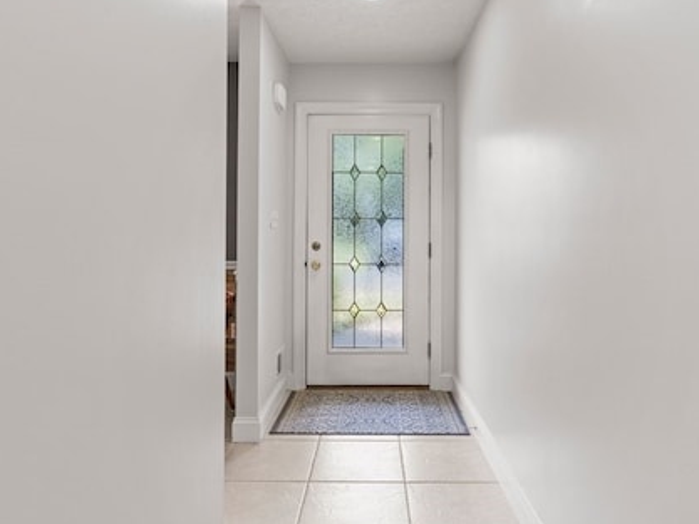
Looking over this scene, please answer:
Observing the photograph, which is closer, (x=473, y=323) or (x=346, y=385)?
(x=473, y=323)

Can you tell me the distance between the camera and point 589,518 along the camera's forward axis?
1.81 m

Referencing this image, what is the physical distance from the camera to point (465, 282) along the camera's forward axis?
14.0ft

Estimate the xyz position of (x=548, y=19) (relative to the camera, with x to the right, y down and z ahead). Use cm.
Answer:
(68, -83, 221)

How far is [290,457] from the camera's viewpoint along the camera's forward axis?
10.8 feet

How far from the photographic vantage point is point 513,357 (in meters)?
2.80

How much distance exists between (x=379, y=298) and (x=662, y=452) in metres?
3.50

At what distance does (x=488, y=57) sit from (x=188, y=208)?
2.46 meters

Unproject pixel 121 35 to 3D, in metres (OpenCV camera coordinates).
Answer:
(-0.34, -0.33, 0.98)

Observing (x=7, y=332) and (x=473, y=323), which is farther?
(x=473, y=323)

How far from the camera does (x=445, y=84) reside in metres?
4.69

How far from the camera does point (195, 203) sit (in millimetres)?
1382

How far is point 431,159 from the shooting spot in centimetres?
473

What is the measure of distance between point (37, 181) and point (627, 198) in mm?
1254

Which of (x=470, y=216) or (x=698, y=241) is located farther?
(x=470, y=216)

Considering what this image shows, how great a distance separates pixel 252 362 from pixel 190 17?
2.49m

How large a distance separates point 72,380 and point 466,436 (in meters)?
3.02

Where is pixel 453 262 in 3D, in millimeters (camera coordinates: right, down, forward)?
(739, -2, 4717)

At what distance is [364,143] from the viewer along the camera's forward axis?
477cm

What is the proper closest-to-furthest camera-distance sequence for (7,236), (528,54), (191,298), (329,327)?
(7,236), (191,298), (528,54), (329,327)

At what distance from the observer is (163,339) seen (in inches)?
47.4

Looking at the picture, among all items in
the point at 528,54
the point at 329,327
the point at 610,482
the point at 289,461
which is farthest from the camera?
the point at 329,327

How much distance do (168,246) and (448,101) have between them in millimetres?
3787
